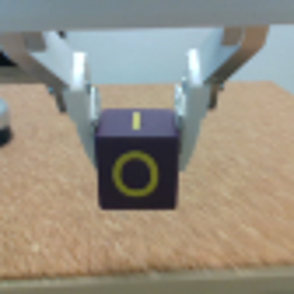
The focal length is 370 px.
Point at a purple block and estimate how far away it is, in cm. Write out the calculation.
Pixel: (138, 162)
Edge pixels: (96, 159), (176, 159)
Apparent size = 176 - 96 = 80 px
Real size: about 3.9 cm
Distance from the camera = focal length * real size / apparent size = 370 * 3.9 / 80 = 18.0 cm
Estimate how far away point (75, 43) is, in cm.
107.2
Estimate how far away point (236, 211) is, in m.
0.27
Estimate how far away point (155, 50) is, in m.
1.02
